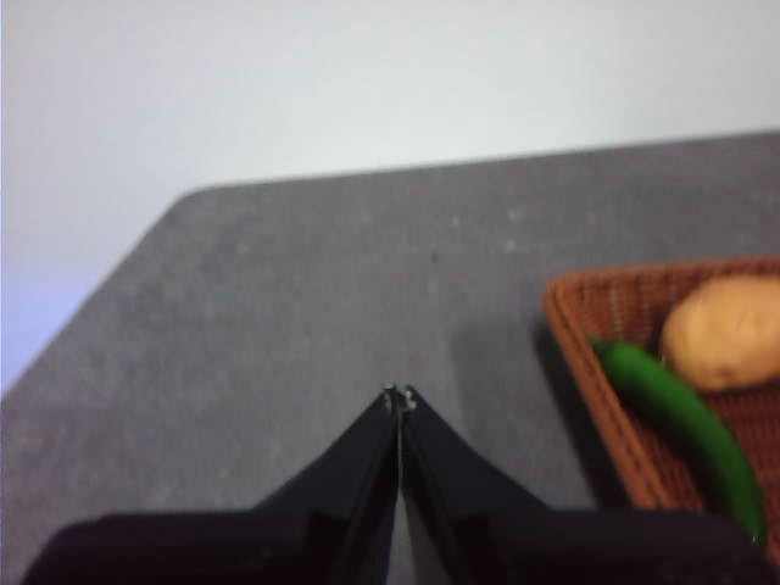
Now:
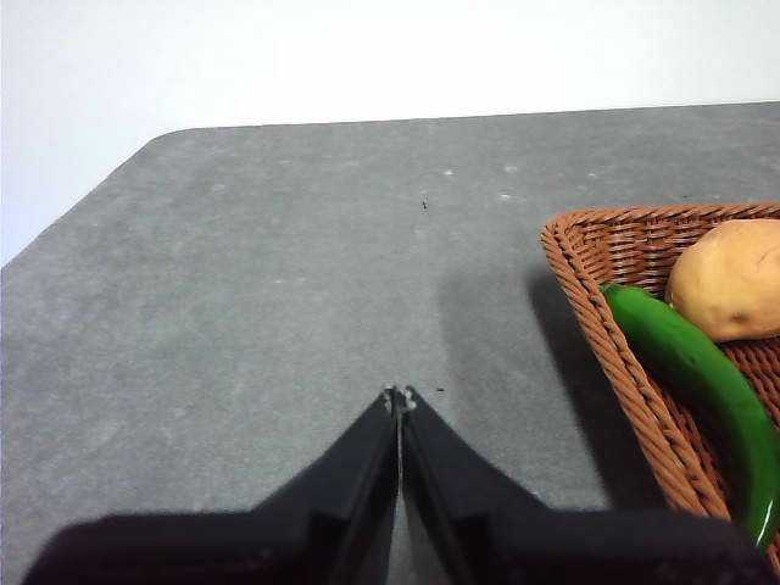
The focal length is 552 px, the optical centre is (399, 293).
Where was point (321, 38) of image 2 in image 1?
[330, 98]
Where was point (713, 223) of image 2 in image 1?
[699, 281]
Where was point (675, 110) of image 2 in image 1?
[670, 145]
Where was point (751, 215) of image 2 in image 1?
[735, 269]
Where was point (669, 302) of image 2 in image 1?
[661, 357]
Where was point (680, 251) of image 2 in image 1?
[670, 309]
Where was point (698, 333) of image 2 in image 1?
[686, 388]
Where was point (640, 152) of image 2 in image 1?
[636, 193]
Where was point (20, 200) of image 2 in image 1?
[55, 260]
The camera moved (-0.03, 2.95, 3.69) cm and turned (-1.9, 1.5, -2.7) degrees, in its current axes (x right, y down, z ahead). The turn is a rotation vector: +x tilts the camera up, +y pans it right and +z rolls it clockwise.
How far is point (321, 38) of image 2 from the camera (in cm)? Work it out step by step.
In image 1: (330, 98)
Lens distortion: small
Without the rotation = (330, 98) rotated by (1.9, -1.5, 2.7) degrees = (324, 73)
Shift in y = 73 − 38 = 35 px
Pixels from centre = 73 − 293 = -220 px
Depth = (focal length × move down − pixels from centre × move ahead) / shift = (552 × 2.95 − (-220) × 3.69) / 35 = (1628.4 − (-811.8)) / 35 = 2440.2 / 35 = 69.7 cm
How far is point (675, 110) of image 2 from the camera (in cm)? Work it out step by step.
In image 1: (670, 145)
Lens distortion: small
Without the rotation = (670, 145) rotated by (1.9, -1.5, 2.7) degrees = (662, 140)
Shift in y = 140 − 110 = 30 px
Pixels from centre = 140 − 293 = -153 px
Depth = (focal length × move down − pixels from centre × move ahead) / shift = (552 × 2.95 − (-153) × 3.69) / 30 = (1628.4 − (-564.57)) / 30 = 2192.97 / 30 = 73.1 cm
